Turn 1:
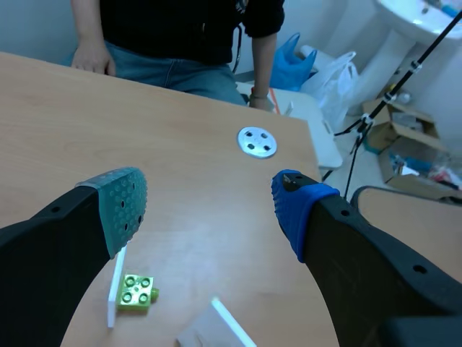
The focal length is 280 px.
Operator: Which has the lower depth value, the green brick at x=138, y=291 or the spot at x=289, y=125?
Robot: The green brick at x=138, y=291
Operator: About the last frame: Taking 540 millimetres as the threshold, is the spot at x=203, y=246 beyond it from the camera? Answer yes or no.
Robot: No
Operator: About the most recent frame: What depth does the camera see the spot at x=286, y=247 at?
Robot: 403 millimetres
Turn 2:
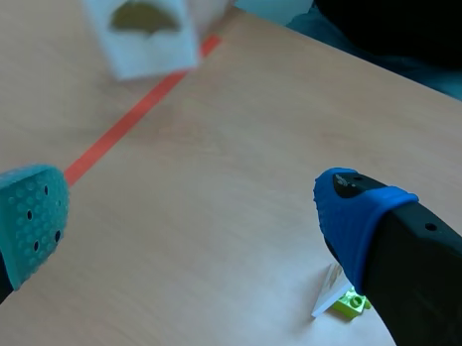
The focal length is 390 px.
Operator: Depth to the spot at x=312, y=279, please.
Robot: 388 millimetres
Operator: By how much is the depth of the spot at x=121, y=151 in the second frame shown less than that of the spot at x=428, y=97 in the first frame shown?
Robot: 1513 millimetres
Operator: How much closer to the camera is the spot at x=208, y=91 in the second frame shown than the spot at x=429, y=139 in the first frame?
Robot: 1216 millimetres
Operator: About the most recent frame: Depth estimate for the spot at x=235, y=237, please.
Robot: 407 millimetres
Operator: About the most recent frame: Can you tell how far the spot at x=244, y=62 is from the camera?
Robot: 572 millimetres
